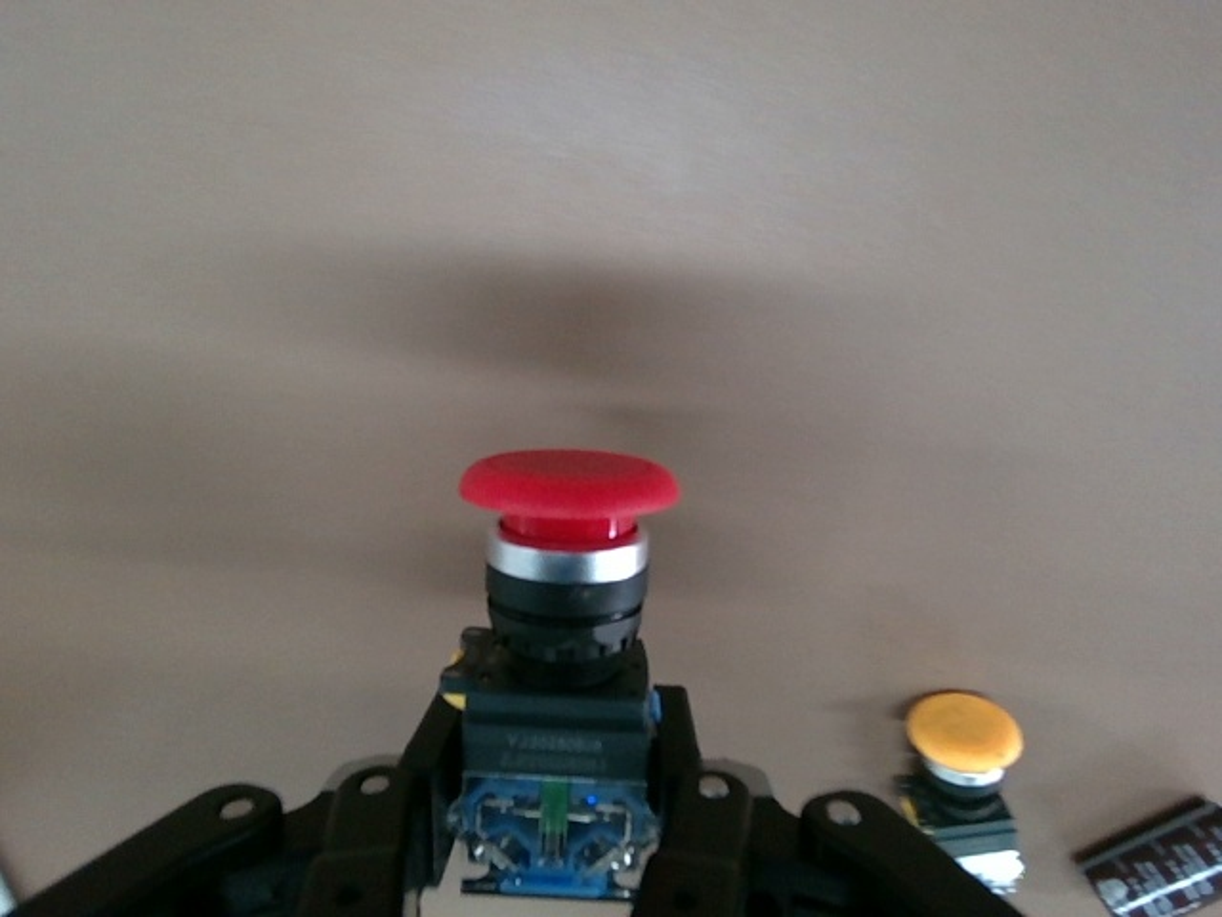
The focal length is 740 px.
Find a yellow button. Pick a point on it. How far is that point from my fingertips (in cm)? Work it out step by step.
Where the fingertips would meet: at (567, 730), depth: about 16.4 cm
Yellow button: at (965, 734), depth: about 27.5 cm
Ahead = object depth - fingertip depth = 27.5 - 16.4 = 11.1 cm
Right of the fingertips: about 14.2 cm
Down from the fingertips: about 4.3 cm
Total distance = sqrt(ahead^2 + right^2 + down^2) = sqrt(11.1^2 + 14.2^2 + 4.3^2) = 18.5 cm
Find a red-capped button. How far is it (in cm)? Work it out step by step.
Position in the image: (558, 497)
Opposite edges: (466, 499), (676, 499)
Apparent size = 676 - 466 = 210 px
Physical size: about 3.8 cm
Distance = focal length * physical size / apparent size = 740 * 3.8 / 210 = 13.4 cm
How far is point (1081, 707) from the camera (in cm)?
29.6
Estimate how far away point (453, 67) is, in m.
0.224
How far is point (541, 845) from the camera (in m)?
0.130
